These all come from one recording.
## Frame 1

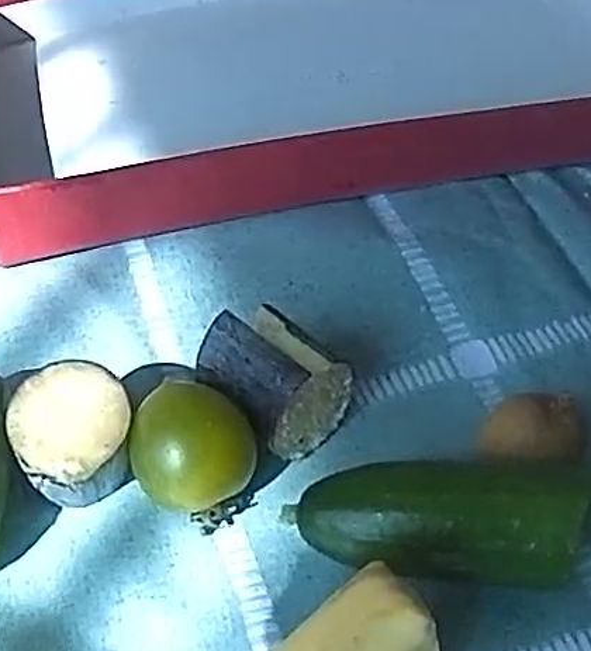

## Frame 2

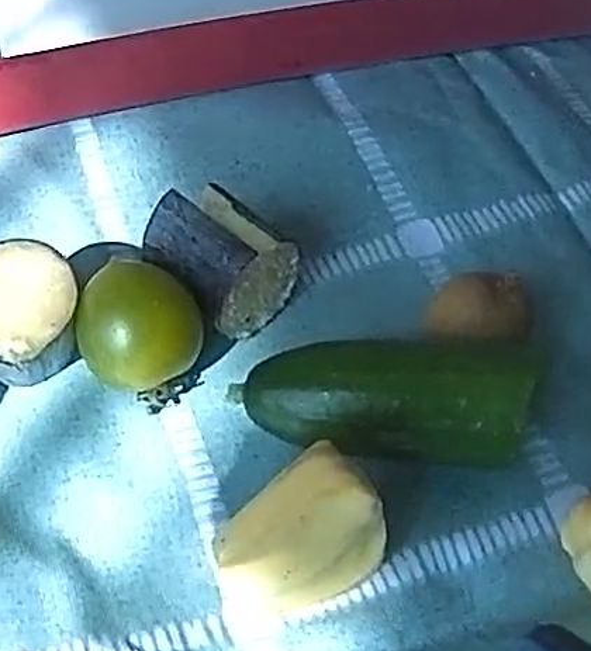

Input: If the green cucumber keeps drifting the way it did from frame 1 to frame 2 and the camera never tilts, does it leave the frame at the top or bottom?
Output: Top.
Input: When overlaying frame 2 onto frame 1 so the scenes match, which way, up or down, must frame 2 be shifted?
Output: Down.
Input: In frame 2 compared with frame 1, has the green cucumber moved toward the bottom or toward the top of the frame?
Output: Toward the top.
